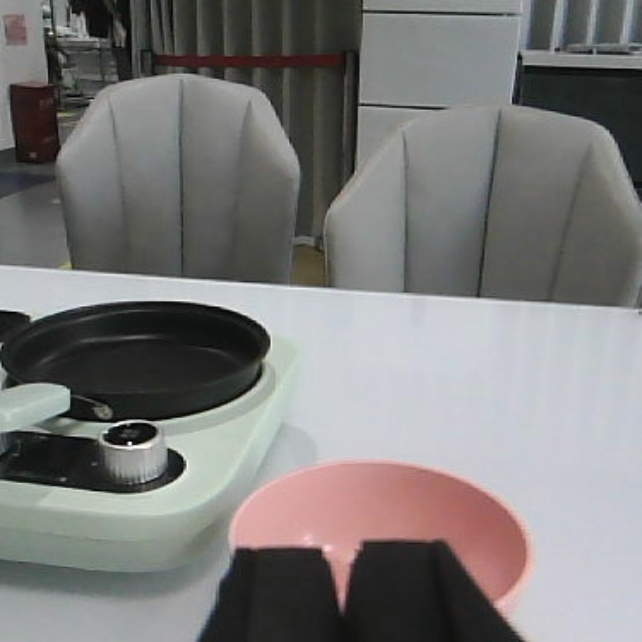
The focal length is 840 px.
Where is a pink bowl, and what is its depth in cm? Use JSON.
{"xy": [329, 507], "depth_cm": 42.3}
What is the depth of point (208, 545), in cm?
41.2
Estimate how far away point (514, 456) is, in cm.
57.0
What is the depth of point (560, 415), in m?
0.633
